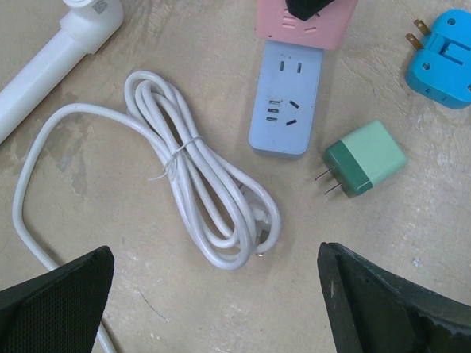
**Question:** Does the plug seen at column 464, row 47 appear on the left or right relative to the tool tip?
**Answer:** Right.

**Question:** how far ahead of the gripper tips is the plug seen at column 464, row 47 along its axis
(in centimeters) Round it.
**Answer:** Around 17 centimeters.

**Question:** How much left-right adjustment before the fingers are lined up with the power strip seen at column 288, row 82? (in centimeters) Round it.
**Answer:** Right by 5 centimeters.

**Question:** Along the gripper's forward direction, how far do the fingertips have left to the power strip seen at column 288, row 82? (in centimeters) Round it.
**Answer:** Around 15 centimeters.

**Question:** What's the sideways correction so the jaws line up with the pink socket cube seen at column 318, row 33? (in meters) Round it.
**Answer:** Right by 0.06 meters.

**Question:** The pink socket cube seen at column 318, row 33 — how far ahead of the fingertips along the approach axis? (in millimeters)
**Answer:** Around 142 millimeters.

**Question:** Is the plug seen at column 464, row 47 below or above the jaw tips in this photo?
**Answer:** Above.

